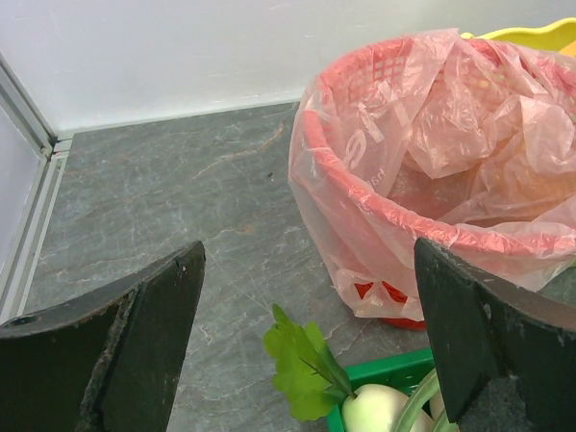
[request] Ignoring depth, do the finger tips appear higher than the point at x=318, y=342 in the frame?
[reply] Yes.
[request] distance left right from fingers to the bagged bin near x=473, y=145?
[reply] Right: 15.7 centimetres.
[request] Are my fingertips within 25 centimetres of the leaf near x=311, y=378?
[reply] Yes.
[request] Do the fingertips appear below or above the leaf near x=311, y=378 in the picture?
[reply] Above.
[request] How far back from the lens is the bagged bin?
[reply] 36.0 centimetres.
